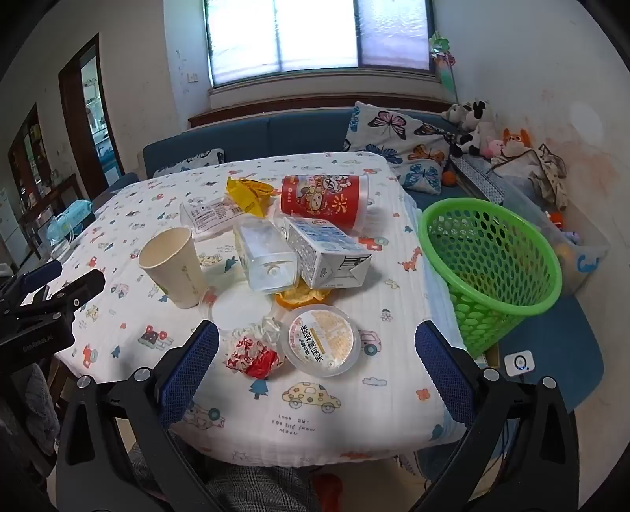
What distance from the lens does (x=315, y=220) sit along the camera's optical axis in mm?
312

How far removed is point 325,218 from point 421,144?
43.56 inches

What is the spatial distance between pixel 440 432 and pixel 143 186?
0.988 meters

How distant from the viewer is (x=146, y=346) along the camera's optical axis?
0.224 meters

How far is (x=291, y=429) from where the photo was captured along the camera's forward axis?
0.535 ft

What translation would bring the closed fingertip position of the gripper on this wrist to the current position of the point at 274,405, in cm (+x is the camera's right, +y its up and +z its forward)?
(-3.8, -9.5, 5.1)

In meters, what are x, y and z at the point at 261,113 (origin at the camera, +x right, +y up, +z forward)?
(-0.380, 0.964, 1.439)

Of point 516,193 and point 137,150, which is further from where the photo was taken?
point 137,150

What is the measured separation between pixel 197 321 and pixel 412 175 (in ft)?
3.738

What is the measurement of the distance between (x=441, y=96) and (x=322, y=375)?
7.472ft

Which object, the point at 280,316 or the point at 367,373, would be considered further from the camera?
the point at 280,316

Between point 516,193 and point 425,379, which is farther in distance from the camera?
point 516,193

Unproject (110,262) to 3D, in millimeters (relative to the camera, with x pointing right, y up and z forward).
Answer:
(-417, -17, 358)

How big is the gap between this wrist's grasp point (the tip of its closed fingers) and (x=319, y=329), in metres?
0.079

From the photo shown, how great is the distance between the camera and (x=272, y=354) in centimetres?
18.7

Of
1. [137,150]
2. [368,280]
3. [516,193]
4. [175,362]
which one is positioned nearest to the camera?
[175,362]

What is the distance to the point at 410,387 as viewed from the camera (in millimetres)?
182

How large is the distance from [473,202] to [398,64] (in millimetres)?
1952

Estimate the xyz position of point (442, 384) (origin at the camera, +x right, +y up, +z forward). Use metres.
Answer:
(0.048, -0.050, 0.075)

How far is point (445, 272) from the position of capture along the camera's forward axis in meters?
0.268

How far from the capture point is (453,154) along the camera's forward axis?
44.76 inches

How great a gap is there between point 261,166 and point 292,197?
0.382m

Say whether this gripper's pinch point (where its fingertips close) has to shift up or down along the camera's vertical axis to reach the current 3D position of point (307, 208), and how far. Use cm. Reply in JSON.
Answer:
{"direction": "up", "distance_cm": 9.7}

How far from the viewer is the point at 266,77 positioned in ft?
5.373

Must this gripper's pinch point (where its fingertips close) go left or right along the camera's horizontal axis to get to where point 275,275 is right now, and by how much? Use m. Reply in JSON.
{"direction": "left", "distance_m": 0.042}

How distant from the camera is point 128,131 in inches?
53.97

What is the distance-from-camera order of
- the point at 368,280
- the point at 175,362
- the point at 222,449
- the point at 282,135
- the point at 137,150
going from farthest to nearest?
the point at 137,150
the point at 282,135
the point at 368,280
the point at 222,449
the point at 175,362
